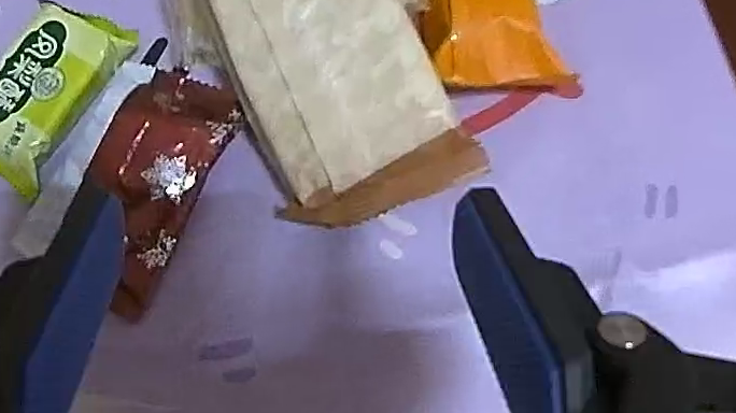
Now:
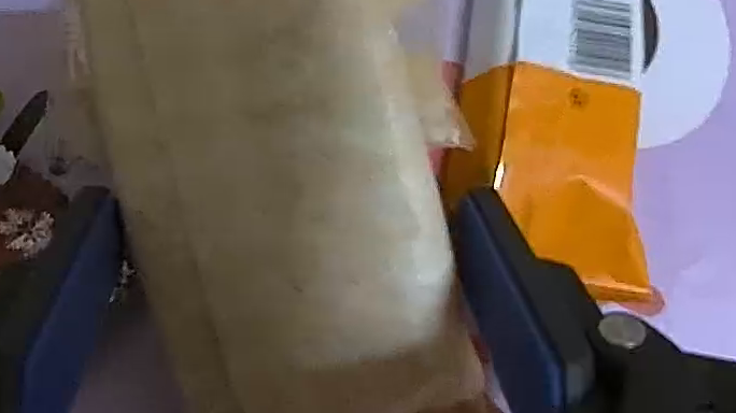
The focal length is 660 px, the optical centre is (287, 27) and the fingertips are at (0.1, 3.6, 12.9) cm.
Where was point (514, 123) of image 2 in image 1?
out of view
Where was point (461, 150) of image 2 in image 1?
[428, 12]
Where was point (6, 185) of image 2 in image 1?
[150, 83]
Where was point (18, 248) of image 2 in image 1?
[171, 111]
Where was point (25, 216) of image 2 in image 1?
[167, 95]
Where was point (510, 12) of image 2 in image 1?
out of view
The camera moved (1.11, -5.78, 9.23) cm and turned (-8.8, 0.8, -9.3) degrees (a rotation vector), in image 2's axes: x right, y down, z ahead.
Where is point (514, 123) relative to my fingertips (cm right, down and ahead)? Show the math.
Same point in image 1: out of view, so can't triangulate
Depth by eye ≈ 12.4 cm
Right of the camera ≈ 4.5 cm
Down from the camera ≈ 1.9 cm
From the fingertips = (right, down, depth) - fingertips = (4.5, 1.9, 12.4) - (0.1, 3.6, 12.9) = (4.4, -1.7, -0.5) cm
Is that point where the fingertips would close? no
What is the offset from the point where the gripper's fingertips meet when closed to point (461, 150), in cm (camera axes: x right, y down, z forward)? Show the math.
Same point in image 1: (428, 12)
Lens distortion: small
Without the rotation = (428, 12) rotated by (8.8, -0.8, 9.3) degrees = (429, -67)
Shift in y = -67 - 150 = -217 px
Pixels from centre = -67 - 27 = -94 px
Depth = (focal length · move down - pixels from centre · move ahead) / shift = (660 · (-5.78) - (-94) · 9.23) / (-217) = (-3814.8 - (-867.62)) / (-217) = -2947.18 / (-217) = 13.6 cm
Right of the camera ≈ 3.7 cm
Down from the camera ≈ 2.6 cm
From the fingertips = (right, down, depth) - fingertips = (3.7, 2.6, 13.6) - (0.1, 3.6, 12.9) = (3.6, -1.0, 0.7) cm
Is that point where the fingertips would close? maybe
